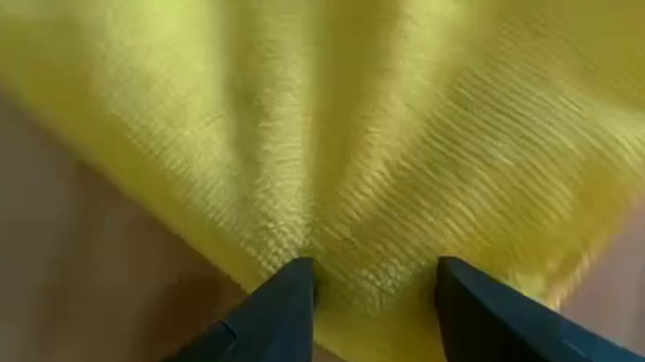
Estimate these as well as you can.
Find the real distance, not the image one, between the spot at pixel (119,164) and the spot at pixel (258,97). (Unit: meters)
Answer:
0.034 meters.
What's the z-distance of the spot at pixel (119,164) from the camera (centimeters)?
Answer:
11.0 centimeters.
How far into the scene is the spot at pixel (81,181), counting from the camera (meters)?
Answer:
0.113 meters.
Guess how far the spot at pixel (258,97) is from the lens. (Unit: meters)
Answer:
0.116 meters.
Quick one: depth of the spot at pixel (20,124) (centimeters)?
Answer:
11.4 centimeters.
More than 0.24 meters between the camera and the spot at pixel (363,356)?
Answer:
No.
